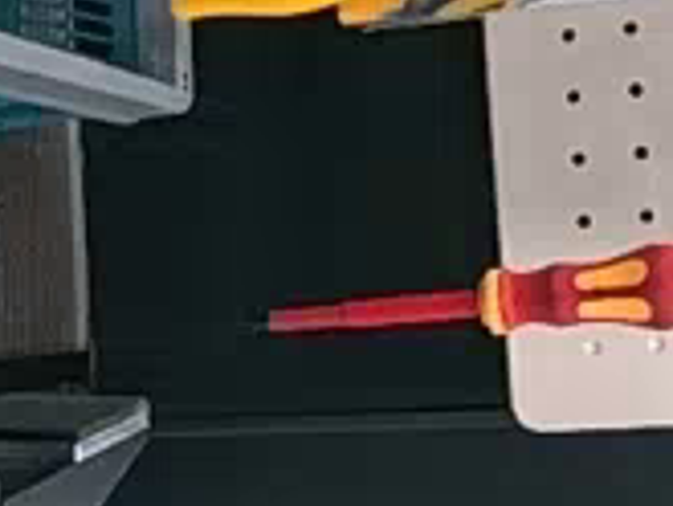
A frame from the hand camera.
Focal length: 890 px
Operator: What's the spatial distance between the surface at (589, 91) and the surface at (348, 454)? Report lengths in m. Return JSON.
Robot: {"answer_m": 0.237}
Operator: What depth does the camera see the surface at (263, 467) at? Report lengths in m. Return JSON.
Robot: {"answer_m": 0.519}
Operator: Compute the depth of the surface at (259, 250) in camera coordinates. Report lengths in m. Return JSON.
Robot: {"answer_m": 0.506}
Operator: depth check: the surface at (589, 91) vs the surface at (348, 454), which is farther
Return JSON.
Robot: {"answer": "surface at (348, 454)"}
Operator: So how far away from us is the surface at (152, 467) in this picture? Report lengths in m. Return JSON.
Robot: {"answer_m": 0.546}
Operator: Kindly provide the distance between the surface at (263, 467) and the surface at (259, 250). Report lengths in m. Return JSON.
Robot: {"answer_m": 0.120}
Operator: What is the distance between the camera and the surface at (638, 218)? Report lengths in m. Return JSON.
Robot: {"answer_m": 0.391}
